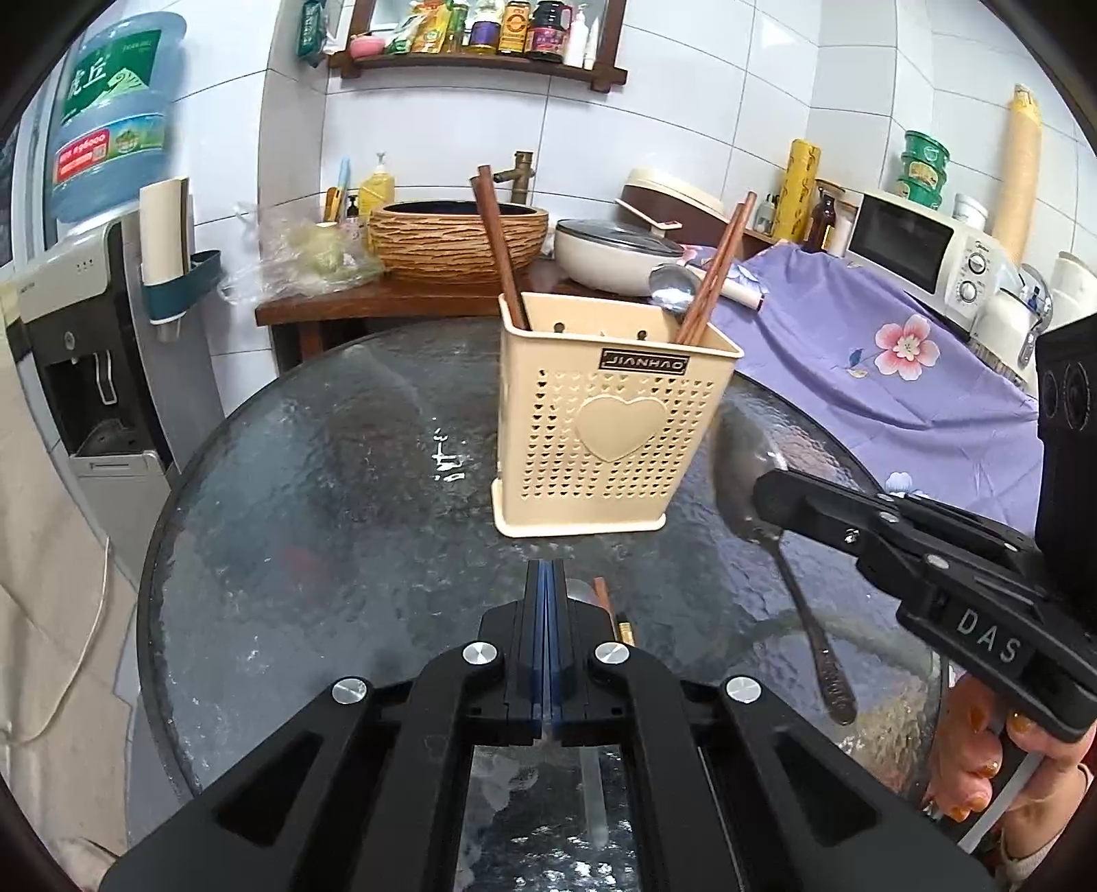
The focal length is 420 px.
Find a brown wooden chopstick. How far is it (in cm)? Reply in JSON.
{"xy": [481, 184], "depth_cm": 20.0}
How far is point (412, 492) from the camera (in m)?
0.322
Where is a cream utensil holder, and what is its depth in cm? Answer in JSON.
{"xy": [607, 410], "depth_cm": 23.8}
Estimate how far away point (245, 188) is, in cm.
49.9
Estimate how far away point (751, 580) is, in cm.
29.3
